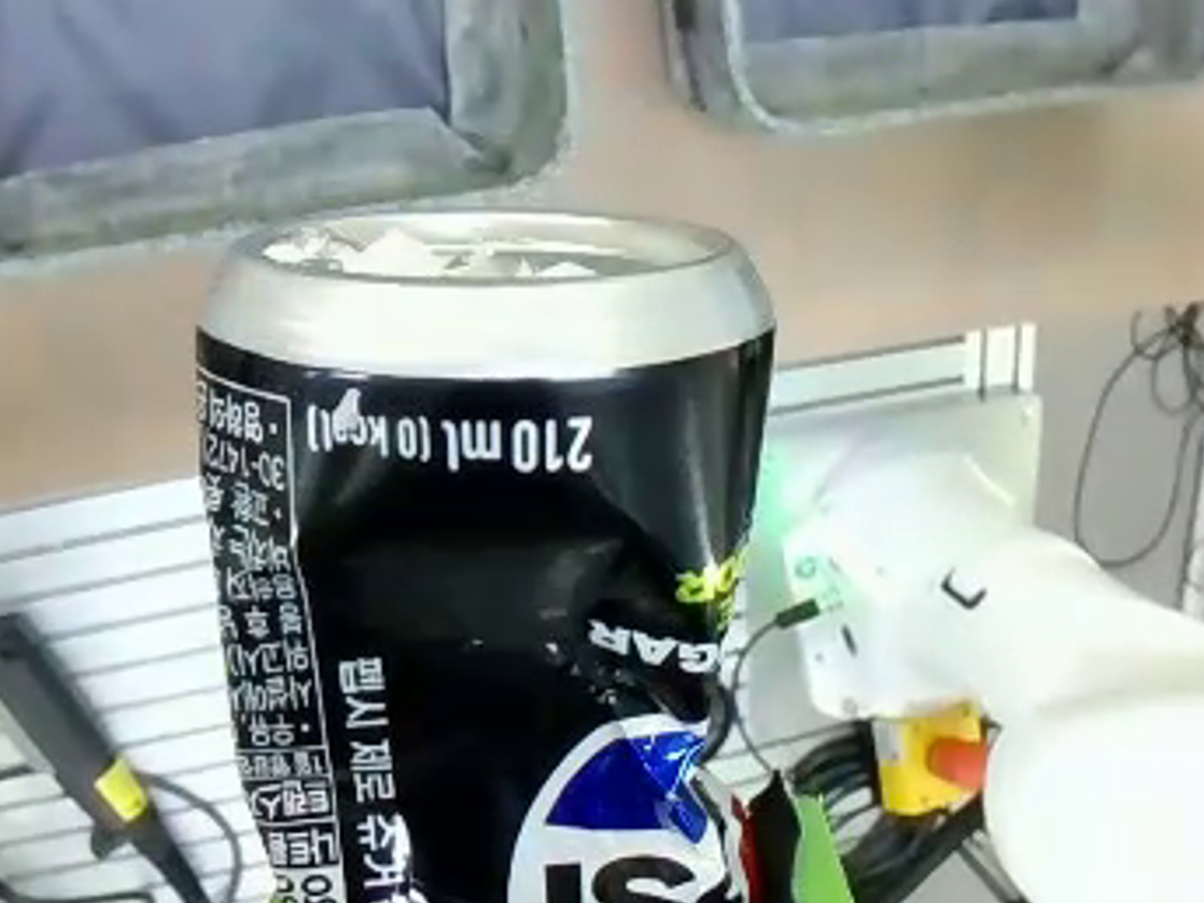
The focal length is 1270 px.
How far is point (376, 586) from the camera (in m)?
0.104
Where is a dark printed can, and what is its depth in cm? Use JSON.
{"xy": [488, 421], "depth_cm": 9.7}
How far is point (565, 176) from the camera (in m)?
0.586
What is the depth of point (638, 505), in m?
0.100
